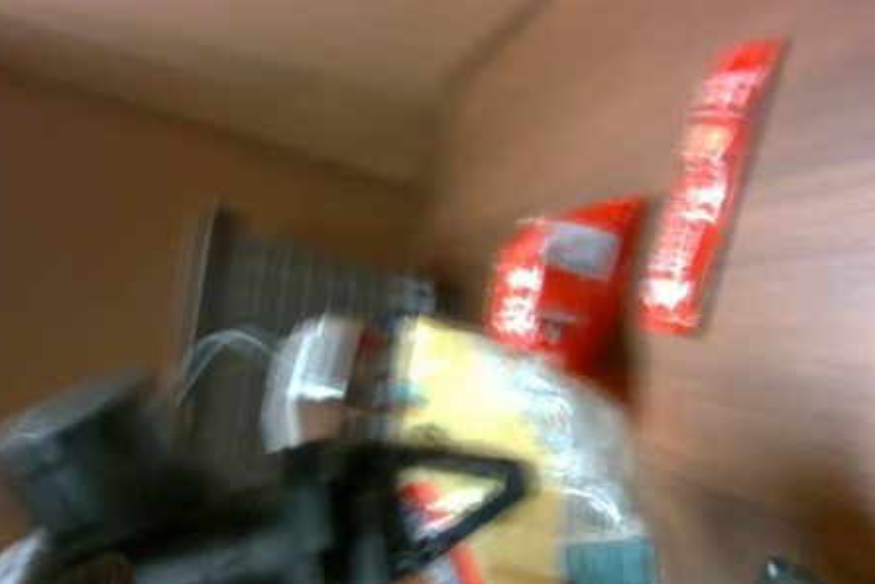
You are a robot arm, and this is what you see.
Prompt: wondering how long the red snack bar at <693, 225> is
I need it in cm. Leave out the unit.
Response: 15.6

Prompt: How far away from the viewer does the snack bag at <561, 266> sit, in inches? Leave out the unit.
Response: 16.2

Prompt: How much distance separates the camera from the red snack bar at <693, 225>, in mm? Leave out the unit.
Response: 345

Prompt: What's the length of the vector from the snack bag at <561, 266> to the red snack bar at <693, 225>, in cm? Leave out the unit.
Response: 9.0

